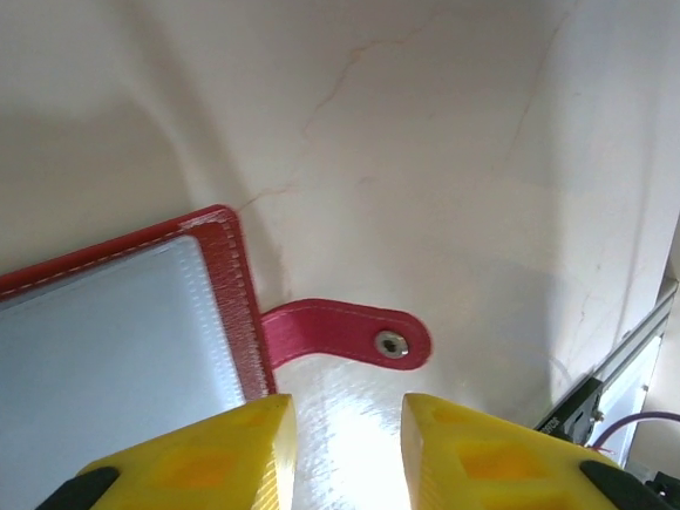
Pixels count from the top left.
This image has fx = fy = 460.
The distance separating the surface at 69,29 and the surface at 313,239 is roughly 83mm.
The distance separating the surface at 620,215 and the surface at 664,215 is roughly 114mm.
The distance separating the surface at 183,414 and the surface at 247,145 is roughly 73mm.
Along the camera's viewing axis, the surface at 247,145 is 121mm out.
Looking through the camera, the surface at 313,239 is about 146mm away.
